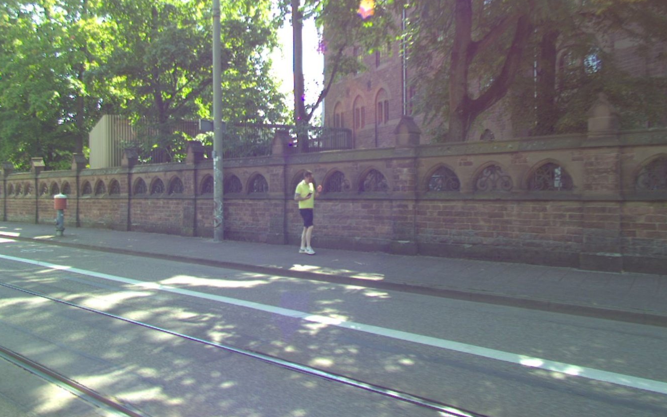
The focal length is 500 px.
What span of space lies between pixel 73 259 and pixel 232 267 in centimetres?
410

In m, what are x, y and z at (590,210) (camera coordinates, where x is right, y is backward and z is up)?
(4.20, -8.90, -0.02)

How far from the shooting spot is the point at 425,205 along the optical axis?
10.5m

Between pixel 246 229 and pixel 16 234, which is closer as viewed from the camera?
pixel 246 229

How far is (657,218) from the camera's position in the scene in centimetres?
849

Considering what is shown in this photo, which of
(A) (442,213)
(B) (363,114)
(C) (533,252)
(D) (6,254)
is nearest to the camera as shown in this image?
(C) (533,252)

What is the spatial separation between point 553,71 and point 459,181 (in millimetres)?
7673

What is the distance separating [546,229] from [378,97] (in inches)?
1088

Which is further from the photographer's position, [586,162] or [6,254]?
[6,254]

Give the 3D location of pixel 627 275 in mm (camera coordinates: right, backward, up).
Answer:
(4430, -8297, -977)

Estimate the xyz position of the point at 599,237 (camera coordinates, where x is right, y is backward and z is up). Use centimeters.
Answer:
(431, -884, -45)

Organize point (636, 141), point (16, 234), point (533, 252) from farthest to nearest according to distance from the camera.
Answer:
point (16, 234) → point (533, 252) → point (636, 141)

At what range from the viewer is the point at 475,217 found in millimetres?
10038

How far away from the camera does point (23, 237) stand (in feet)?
51.7

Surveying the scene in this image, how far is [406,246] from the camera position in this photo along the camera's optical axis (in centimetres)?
1069

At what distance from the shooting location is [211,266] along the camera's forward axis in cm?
1043

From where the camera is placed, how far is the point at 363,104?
3730cm

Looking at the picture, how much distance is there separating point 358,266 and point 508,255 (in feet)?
8.98

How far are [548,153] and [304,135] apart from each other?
7616mm

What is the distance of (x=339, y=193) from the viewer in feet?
38.5

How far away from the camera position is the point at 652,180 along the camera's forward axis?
28.3 feet

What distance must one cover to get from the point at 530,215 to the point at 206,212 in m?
8.68

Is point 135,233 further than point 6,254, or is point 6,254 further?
point 135,233
